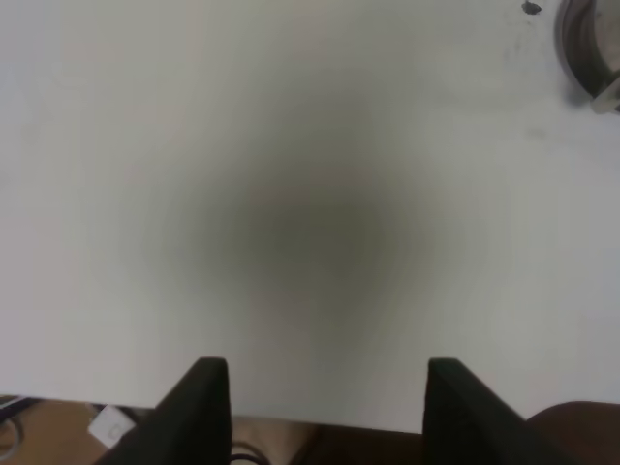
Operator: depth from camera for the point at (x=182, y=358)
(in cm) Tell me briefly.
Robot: Around 30.2 cm.
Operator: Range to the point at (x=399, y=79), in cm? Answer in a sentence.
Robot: It's roughly 34.0 cm from the lens.
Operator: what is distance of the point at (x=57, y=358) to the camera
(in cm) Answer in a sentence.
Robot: It's about 29.7 cm away.
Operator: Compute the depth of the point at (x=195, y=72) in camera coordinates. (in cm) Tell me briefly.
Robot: About 33.2 cm from the camera.
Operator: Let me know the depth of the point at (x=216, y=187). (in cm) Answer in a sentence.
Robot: The camera is 32.0 cm from the point at (x=216, y=187).
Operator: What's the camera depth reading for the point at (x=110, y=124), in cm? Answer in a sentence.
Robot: It's roughly 32.3 cm from the lens.
